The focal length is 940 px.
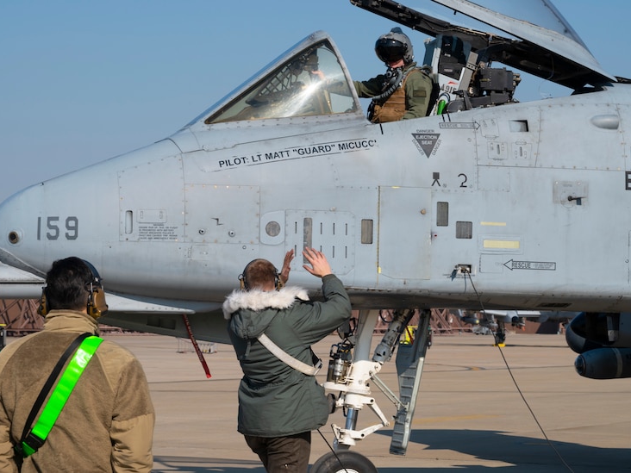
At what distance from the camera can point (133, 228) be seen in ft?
23.4

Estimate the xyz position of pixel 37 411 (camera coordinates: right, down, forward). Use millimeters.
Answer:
(-1137, 716, 3823)

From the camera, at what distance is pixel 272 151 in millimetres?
7440

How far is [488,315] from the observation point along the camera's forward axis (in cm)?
5907

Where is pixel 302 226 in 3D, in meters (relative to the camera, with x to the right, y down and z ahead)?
(-0.11, -0.08, 7.37)

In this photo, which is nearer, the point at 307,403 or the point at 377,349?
the point at 307,403

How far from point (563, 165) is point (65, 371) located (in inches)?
207

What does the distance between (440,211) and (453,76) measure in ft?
5.32

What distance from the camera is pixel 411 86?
8.31 m

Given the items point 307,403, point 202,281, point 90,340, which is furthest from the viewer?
point 202,281

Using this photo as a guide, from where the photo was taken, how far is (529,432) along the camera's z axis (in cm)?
1470

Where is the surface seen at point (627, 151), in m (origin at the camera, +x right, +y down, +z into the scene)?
(2.67, -0.73, 8.04)

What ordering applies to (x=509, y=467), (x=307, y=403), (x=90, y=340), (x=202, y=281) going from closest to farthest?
(x=90, y=340)
(x=307, y=403)
(x=202, y=281)
(x=509, y=467)

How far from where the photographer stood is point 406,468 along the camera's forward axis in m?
10.6

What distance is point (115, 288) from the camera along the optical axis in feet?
23.9

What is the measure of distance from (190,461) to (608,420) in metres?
8.47

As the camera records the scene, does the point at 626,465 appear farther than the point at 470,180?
Yes

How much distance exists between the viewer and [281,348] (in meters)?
6.00

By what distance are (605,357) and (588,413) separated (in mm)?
5621

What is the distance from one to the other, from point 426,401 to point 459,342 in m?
40.1

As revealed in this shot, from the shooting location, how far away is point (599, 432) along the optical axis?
14511mm

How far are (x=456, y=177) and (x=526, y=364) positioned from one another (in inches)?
1130

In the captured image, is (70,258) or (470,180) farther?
(470,180)
